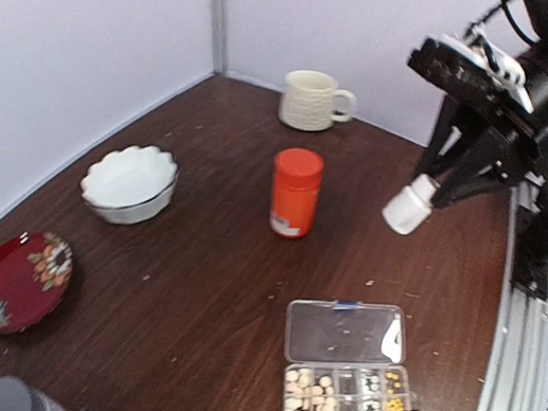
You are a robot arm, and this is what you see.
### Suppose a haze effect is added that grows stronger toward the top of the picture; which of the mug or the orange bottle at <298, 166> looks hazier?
The mug

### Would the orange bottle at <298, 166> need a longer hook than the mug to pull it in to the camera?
No

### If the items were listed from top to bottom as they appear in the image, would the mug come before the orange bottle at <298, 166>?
Yes

